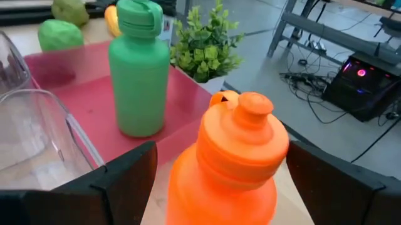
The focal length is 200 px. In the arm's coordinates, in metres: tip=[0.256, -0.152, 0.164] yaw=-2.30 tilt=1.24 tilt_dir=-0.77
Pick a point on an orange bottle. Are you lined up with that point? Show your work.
Orange bottle: pixel (232, 162)
Where the gripper would land if it went straight down: (221, 148)
Offset right in the picture ≈ 0.000 m
Offset up in the picture ≈ -0.020 m
Picture right, in the arm's axes = (cos(yaw), sin(yaw)) = (cos(-2.30), sin(-2.30)) = (-0.666, -0.746)
Picture up, in the arm's axes = (-sin(yaw), cos(yaw)) = (0.746, -0.666)
Move = offset right × picture right + offset up × picture up = 0.000 × (-0.666, -0.746) + (-0.020) × (0.746, -0.666) = (-0.015, 0.013) m
Target = tip + move = (0.256, -0.152) + (-0.015, 0.013) = (0.241, -0.139) m
Length of the move = √((-0.015)² + 0.013²) = 0.01985 m
Lined up (within 0.02 m)? 0.01985 < 0.02, so yes
